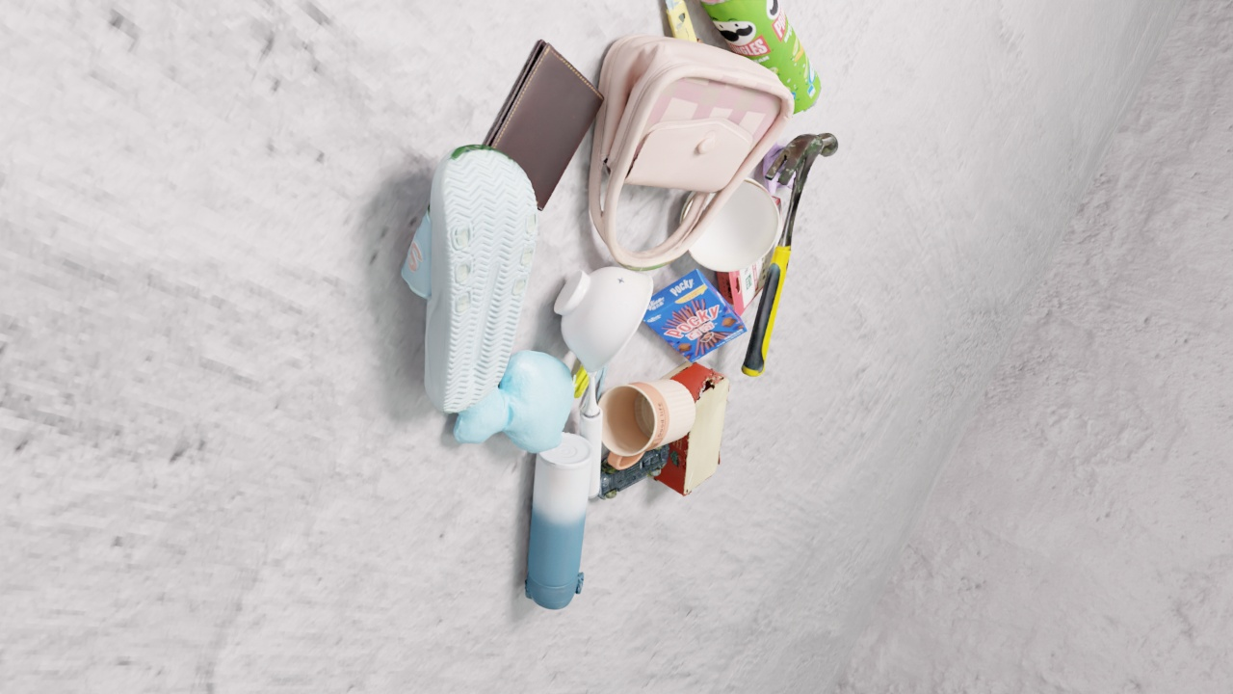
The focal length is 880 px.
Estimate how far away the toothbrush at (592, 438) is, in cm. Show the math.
Edges: (590, 374), (590, 498)
Actual size across the view ≈ 14.1 cm
Size in the image = 498 - 374 = 124 px
Distance from the camera = focal length × actual size / size in the image = 880 × 14.1 / 124 = 100.1 cm
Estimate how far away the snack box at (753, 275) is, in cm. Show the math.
Edges: (781, 199), (718, 290)
Actual size across the view ≈ 14.3 cm
Size in the image = √((781 - 718)² + (290 - 199)²) = 111 px
Distance from the camera = focal length × actual size / size in the image = 880 × 14.3 / 111 = 113.4 cm
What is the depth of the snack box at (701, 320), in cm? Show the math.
Edges: (664, 287), (718, 348)
Actual size across the view ≈ 9.8 cm
Size in the image = √((718 - 664)² + (348 - 287)²) = 81 px
Distance from the camera = focal length × actual size / size in the image = 880 × 9.8 / 81 = 106.5 cm
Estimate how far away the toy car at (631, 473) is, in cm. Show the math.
Edges: (600, 479), (667, 461)
Actual size across the view ≈ 8.8 cm
Size in the image = √((667 - 600)² + (479 - 461)²) = 69 px
Distance from the camera = focal length × actual size / size in the image = 880 × 8.8 / 69 = 112.2 cm
